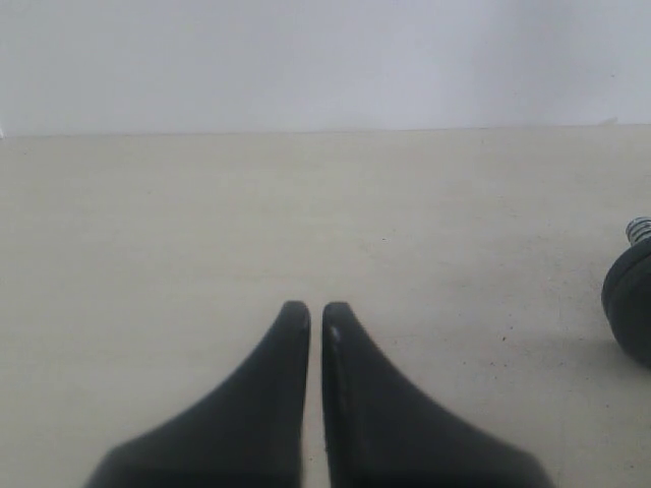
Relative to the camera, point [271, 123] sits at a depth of 66.7 centimeters.
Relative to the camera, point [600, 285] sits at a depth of 38.2 centimeters.
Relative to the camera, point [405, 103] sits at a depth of 64.5 centimeters.
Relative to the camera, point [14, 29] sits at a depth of 61.5 centimeters.
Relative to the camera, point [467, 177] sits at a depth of 54.2 centimeters.
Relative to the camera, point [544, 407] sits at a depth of 29.8 centimeters.
